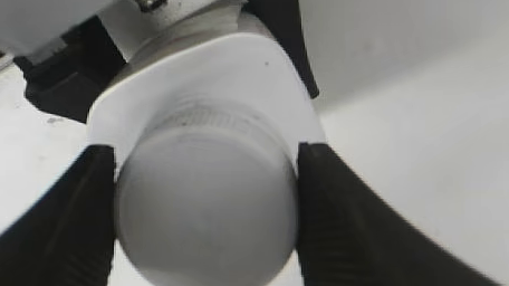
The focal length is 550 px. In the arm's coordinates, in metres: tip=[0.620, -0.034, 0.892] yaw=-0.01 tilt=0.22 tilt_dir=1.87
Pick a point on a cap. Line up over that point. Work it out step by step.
Cap: pixel (204, 215)
Where the gripper would land: (208, 186)
Offset right in the picture: about 0.000 m
Offset up in the picture: about 0.000 m
Picture right, in the arm's axes = (cos(yaw), sin(yaw)) = (cos(-0.01), sin(-0.01)) = (1.000, -0.010)
Picture up, in the arm's axes = (-sin(yaw), cos(yaw)) = (0.010, 1.000)
Move = offset right * picture right + offset up * picture up = 0.000 * (1.000, -0.010) + 0.000 * (0.010, 1.000) = (0.000, 0.000) m
Goal = tip + move = (0.620, -0.034) + (0.000, 0.000) = (0.620, -0.034) m
Length of the move = sqrt(0.000^2 + 0.000^2) = 0.000 m
Lined up before moving (within 0.02 m)? 0.000 < 0.02, so yes
